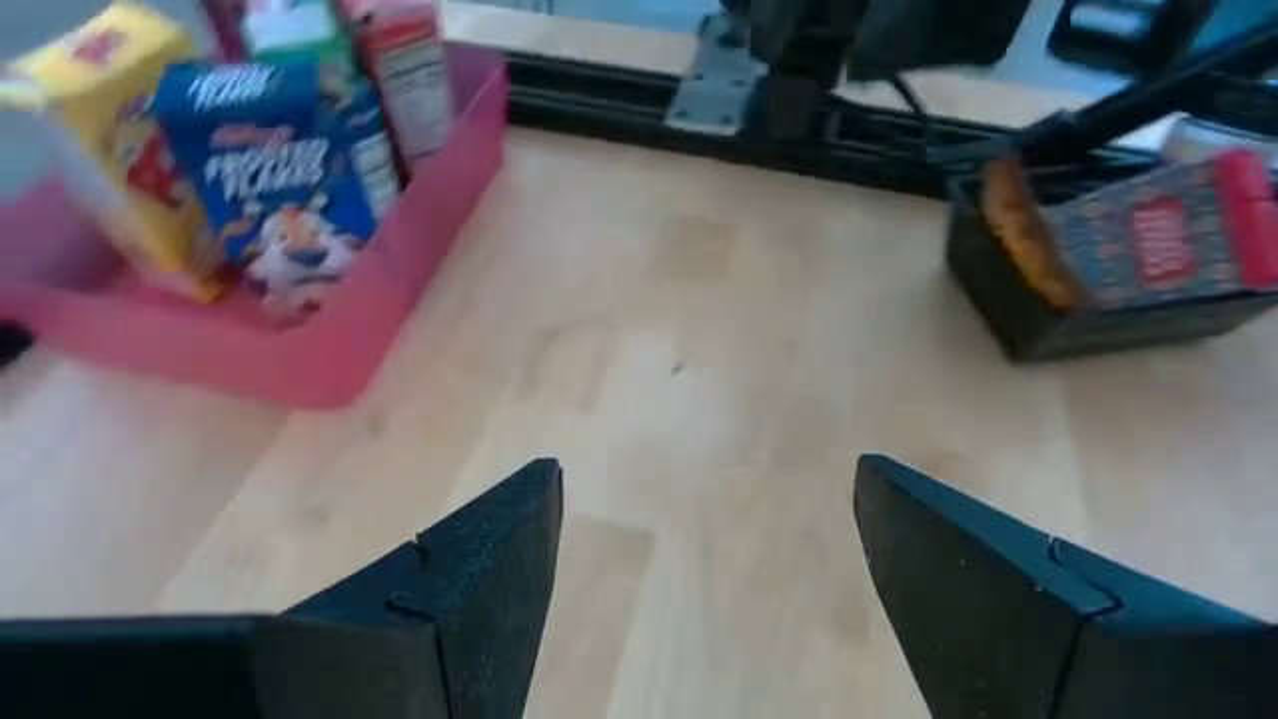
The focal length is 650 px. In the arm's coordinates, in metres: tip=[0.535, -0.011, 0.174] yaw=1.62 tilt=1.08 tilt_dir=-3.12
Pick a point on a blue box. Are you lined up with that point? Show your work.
Blue box: pixel (262, 168)
Where the gripper would land if lowered vertically: below the picture
Error right in the picture: about -0.176 m
Error up in the picture: about 0.195 m
Picture right, in the arm's axes = (cos(yaw), sin(yaw)) = (cos(1.62), sin(1.62)) = (-0.049, 0.999)
Picture up, in the arm's axes = (-sin(yaw), cos(yaw)) = (-0.999, -0.049)
Move = error right * picture right + error up * picture up = -0.176 * (-0.049, 0.999) + 0.195 * (-0.999, -0.049) = (-0.186, -0.185) m
New position = tip + move = (0.535, -0.011) + (-0.186, -0.185) = (0.349, -0.196) m
Distance to move = sqrt((-0.186)^2 + (-0.185)^2) = 0.262 m
Lined up (within 0.02 m)? 0.262 >= 0.02, so no
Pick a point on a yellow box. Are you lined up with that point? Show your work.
Yellow box: pixel (120, 120)
Where the gripper would land if lowered vertically: below the picture
Error right in the picture: about -0.243 m
Error up in the picture: about 0.216 m
Picture right, in the arm's axes = (cos(yaw), sin(yaw)) = (cos(1.62), sin(1.62)) = (-0.049, 0.999)
Picture up, in the arm's axes = (-sin(yaw), cos(yaw)) = (-0.999, -0.049)
Move = error right * picture right + error up * picture up = -0.243 * (-0.049, 0.999) + 0.216 * (-0.999, -0.049) = (-0.204, -0.253) m
New position = tip + move = (0.535, -0.011) + (-0.204, -0.253) = (0.331, -0.264) m
Distance to move = sqrt((-0.204)^2 + (-0.253)^2) = 0.325 m
Lined up (within 0.02 m)? 0.325 >= 0.02, so no
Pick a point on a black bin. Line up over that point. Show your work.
Black bin: pixel (1089, 330)
Where the gripper would land if lowered vertically: below the picture
Error right in the picture: about 0.211 m
Error up in the picture: about 0.162 m
Picture right, in the arm's axes = (cos(yaw), sin(yaw)) = (cos(1.62), sin(1.62)) = (-0.049, 0.999)
Picture up, in the arm's axes = (-sin(yaw), cos(yaw)) = (-0.999, -0.049)
Move = error right * picture right + error up * picture up = 0.211 * (-0.049, 0.999) + 0.162 * (-0.999, -0.049) = (-0.172, 0.203) m
New position = tip + move = (0.535, -0.011) + (-0.172, 0.203) = (0.363, 0.192) m
Distance to move = sqrt((-0.172)^2 + 0.203^2) = 0.266 m
Lined up to begin with (within 0.02 m)? 0.266 >= 0.02, so no
